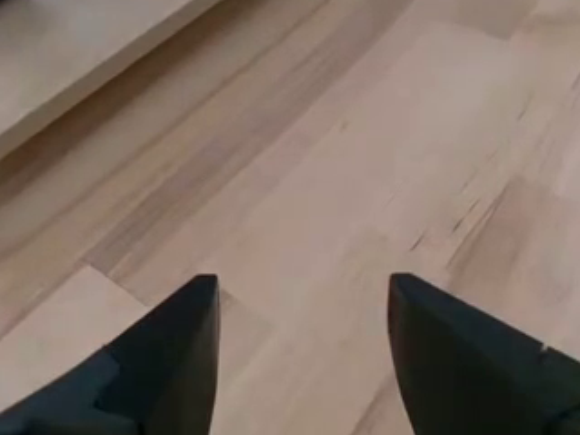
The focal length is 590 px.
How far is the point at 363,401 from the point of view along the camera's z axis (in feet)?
0.76

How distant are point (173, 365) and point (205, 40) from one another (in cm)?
32.7

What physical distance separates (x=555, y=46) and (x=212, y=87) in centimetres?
21.5

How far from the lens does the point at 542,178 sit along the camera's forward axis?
0.996 ft

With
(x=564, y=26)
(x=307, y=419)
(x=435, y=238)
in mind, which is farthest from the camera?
(x=564, y=26)

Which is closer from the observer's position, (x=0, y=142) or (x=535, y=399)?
(x=535, y=399)

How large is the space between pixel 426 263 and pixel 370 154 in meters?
0.07

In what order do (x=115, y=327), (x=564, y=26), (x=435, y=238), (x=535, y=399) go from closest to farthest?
(x=535, y=399), (x=115, y=327), (x=435, y=238), (x=564, y=26)

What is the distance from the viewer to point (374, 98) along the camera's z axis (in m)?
0.34

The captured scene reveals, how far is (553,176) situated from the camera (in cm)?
30.5

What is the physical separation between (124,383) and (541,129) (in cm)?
31.0

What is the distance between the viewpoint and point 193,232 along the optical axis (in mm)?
277

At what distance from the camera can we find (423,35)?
377mm

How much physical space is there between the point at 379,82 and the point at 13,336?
23.7 centimetres

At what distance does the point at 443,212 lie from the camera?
0.29 meters

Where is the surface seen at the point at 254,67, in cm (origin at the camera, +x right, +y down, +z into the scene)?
(-2.2, -9.0, 35.3)

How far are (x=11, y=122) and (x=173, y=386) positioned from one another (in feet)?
0.73

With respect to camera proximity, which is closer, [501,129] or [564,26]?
[501,129]

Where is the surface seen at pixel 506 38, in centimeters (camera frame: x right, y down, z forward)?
(13.6, -11.3, 37.5)

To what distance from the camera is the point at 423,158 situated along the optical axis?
1.016 ft

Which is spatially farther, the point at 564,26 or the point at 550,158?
the point at 564,26

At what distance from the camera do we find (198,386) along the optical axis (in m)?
0.09

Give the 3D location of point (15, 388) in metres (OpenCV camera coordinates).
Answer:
(-0.109, 0.068, 0.227)
